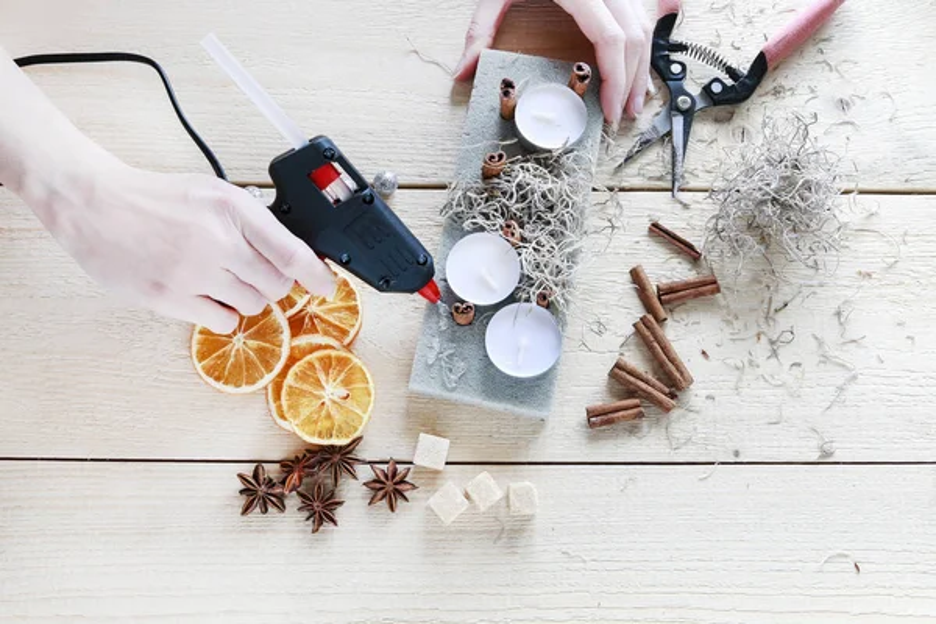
Question: distance camera the dried orange slice at column 242, row 353
Measure in meters.
Answer: 0.753 m

Question: Are the camera and the point at column 732, row 526 separated by more than 1 m? Yes or no?
Answer: no

Question: distance camera the cinnamon stick at column 668, row 350
Measure in meters.
Answer: 0.771 m

Question: Going by depth from the camera, is the point at column 710, row 147 the nearer one relative to the hot glue gun at column 336, row 203? Yes or no?
Answer: no

Question: Estimate depth: the white candle at column 523, row 340. Measure in meters.
Answer: 0.748 m

Question: I need the actual distance from the white candle at column 523, row 340 to the dried orange slice at column 242, row 353, not the on-screen one. Measure in meters.
Answer: 0.147 m

Question: how far away is the point at column 670, row 192 from the camera in this shot
Measure in meters.
Answer: 0.794 m

Question: Taking depth into account, what's the distance between the point at column 114, row 334 and the cinnamon stick at column 668, row 350 (meters)?
Answer: 0.298 m

